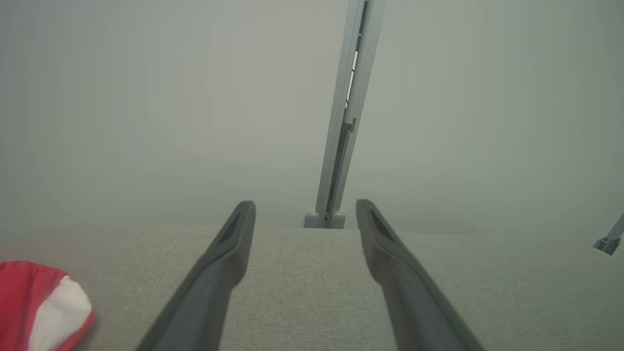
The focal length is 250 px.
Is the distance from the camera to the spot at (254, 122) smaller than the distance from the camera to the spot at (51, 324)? No.
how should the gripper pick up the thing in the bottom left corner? it looks soft, so pinch a raised fold gently and lift it slowly.
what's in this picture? two dark gripper fingers reach over a grey surface, with a metal post standing at the back and something red and white at the lower left.
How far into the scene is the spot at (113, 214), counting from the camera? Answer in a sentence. In this image, the depth of the spot at (113, 214) is roughly 64.9 centimeters.
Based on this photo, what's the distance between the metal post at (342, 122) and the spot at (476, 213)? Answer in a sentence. The real-world distance between the metal post at (342, 122) and the spot at (476, 213) is approximately 51.0 centimeters.
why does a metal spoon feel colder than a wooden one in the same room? metal conducts heat away from your hand faster than wood does.
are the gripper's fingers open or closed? open
